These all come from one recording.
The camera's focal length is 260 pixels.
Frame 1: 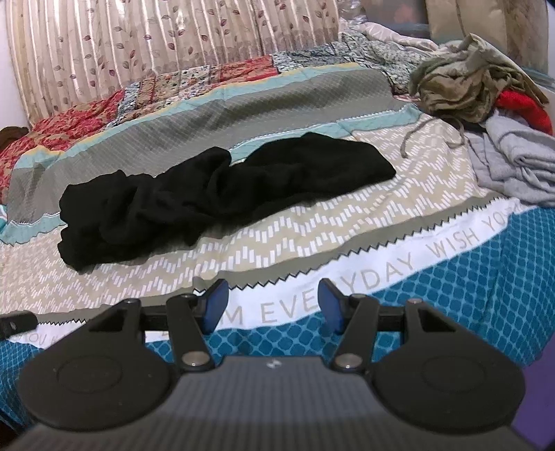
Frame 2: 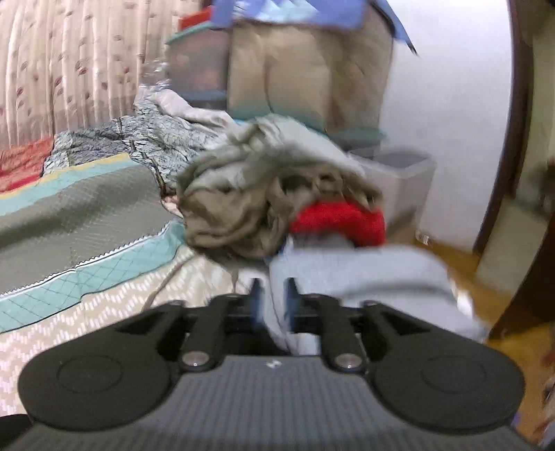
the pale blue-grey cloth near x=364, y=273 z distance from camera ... 28 centimeters
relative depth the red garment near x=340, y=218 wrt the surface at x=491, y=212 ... -67 centimeters
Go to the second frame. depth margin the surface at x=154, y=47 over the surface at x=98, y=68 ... 14 centimeters
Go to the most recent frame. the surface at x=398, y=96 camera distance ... 113 centimeters
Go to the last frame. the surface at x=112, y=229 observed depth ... 45 centimeters
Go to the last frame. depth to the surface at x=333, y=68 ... 51 centimeters
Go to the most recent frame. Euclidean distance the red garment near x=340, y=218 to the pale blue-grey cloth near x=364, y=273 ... 10 centimeters
